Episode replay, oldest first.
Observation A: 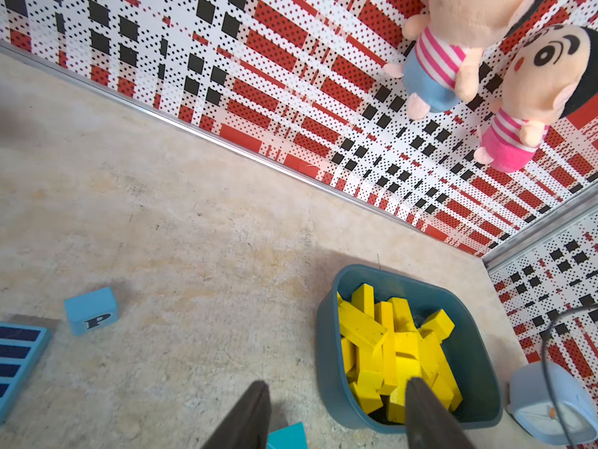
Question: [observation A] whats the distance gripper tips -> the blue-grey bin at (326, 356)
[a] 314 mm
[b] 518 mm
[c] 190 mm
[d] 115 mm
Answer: c

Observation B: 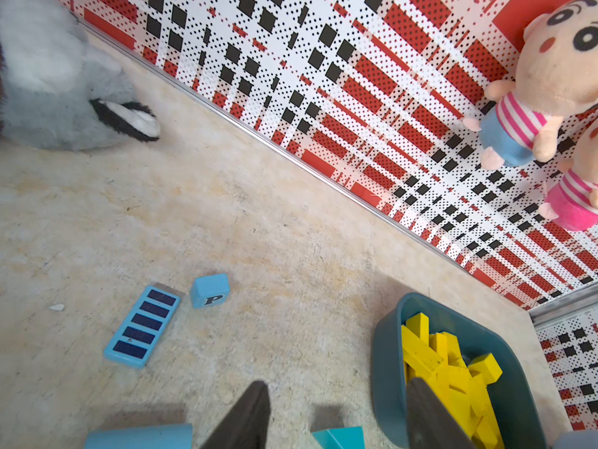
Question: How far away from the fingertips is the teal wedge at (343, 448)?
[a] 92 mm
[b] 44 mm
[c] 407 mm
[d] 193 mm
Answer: d

